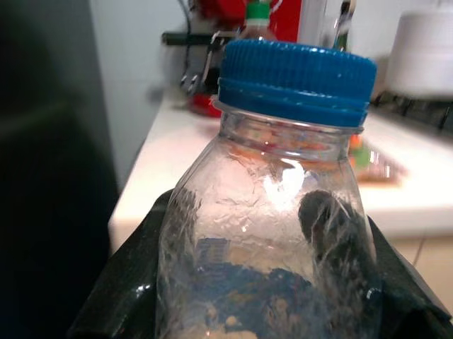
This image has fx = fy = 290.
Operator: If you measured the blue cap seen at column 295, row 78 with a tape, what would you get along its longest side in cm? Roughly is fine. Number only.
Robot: 3
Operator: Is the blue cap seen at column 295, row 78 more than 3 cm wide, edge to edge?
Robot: No
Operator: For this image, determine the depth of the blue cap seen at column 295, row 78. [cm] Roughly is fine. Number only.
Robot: 6
